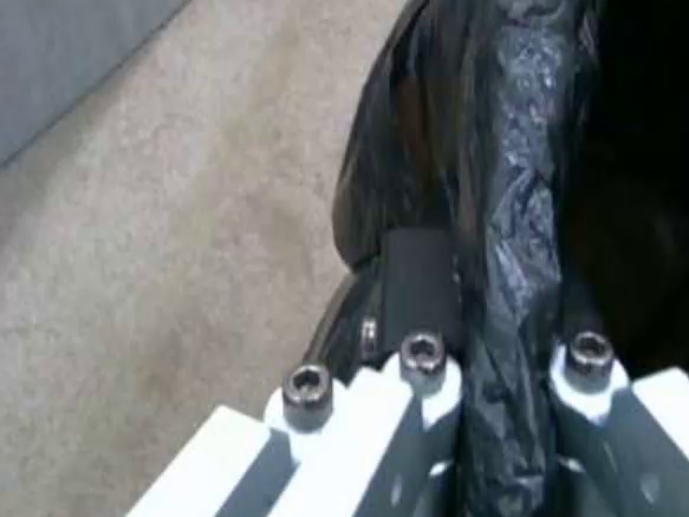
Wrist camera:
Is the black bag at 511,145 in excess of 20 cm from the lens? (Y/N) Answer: N
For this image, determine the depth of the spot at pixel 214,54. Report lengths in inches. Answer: 26.7
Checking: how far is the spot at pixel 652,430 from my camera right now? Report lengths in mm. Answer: 75
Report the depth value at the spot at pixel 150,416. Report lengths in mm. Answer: 481
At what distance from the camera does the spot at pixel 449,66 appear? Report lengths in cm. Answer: 13.2
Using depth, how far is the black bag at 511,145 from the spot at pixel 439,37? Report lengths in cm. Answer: 5.2
